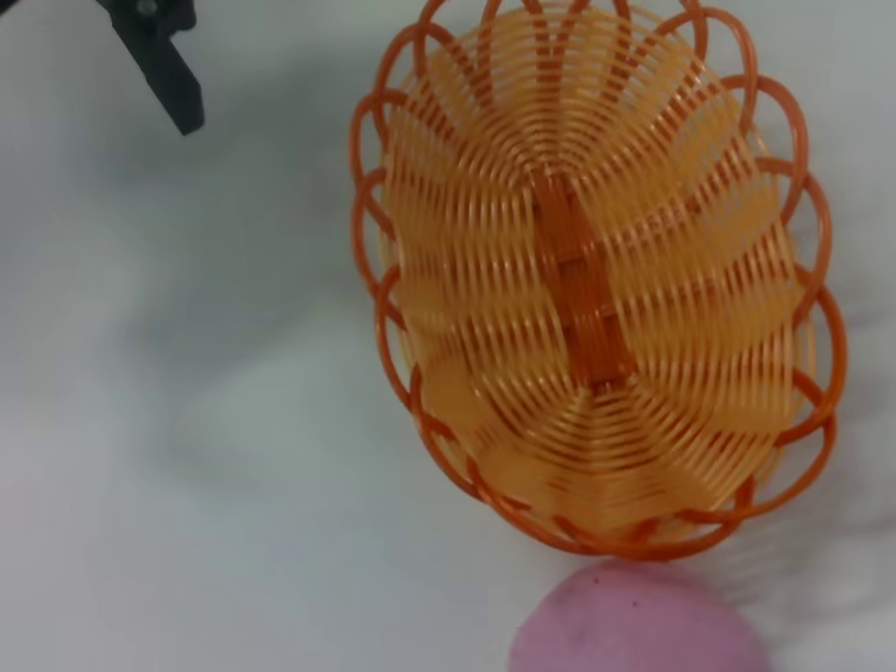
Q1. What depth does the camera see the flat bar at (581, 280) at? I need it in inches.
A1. It's about 10.2 in away.

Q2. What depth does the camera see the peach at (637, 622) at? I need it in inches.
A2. It's about 7.4 in away.

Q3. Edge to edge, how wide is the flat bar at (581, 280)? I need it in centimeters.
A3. Just about 1.9 cm.

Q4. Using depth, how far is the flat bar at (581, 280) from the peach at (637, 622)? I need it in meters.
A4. About 0.107 m, straight-line.

